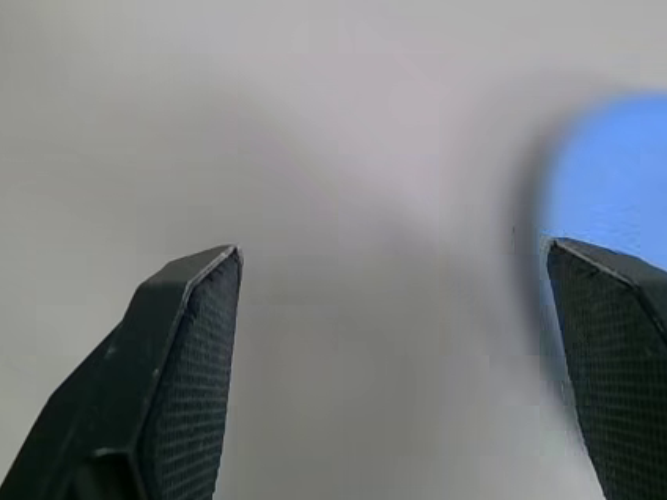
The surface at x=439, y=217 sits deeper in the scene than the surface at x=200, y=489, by 13.3 cm.
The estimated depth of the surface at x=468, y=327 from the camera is 18.3 cm.
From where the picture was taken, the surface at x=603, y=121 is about 24.9 cm away.
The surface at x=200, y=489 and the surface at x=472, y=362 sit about 11.1 cm from each other.
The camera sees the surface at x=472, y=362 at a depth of 17.2 cm.
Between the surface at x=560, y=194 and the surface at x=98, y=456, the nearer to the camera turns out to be the surface at x=98, y=456.
